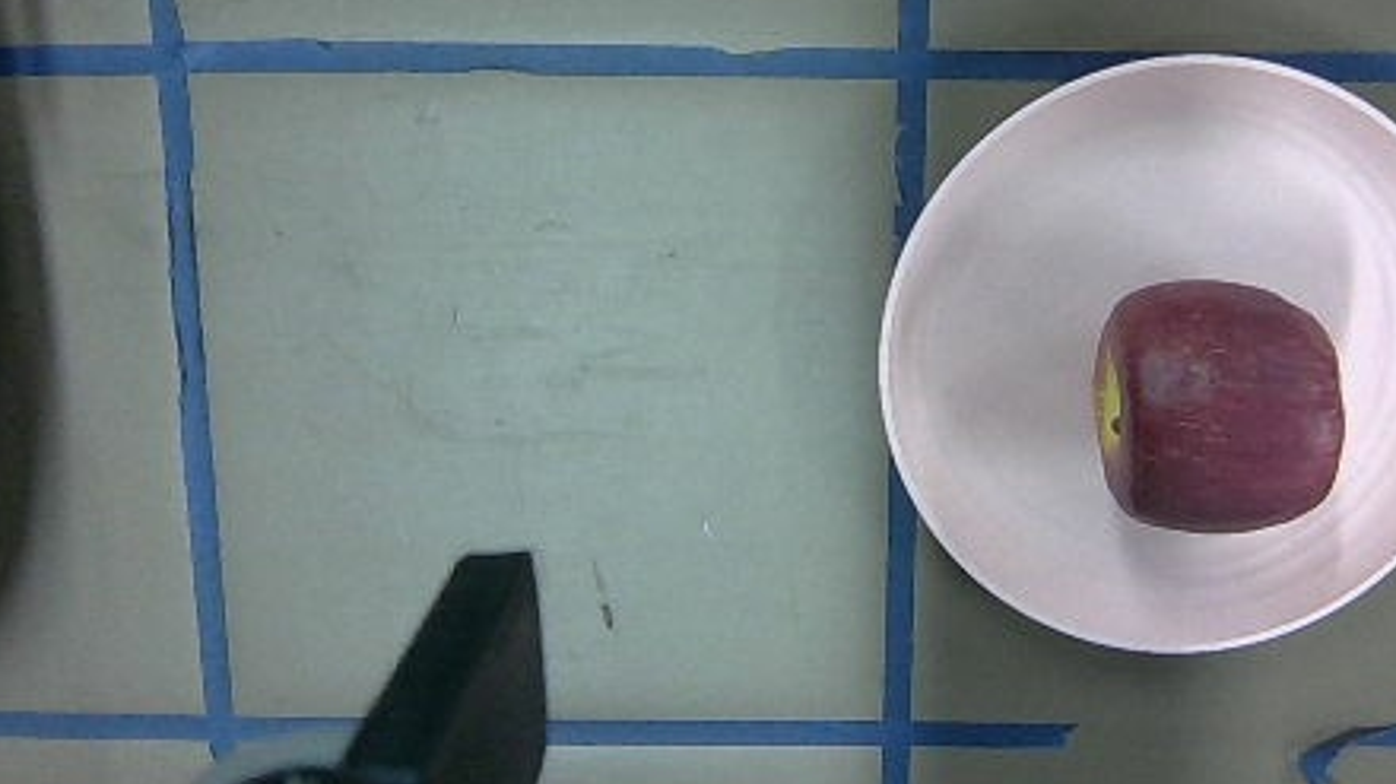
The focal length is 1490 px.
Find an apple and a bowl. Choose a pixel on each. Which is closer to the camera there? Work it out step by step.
Apple: at (1219, 398), depth: about 41.8 cm
Bowl: at (1156, 169), depth: about 48.3 cm
Compare the depths: 41.8 < 48.3
Closer: apple
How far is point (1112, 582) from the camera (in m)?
0.501
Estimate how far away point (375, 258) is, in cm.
48.9
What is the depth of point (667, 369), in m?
0.499
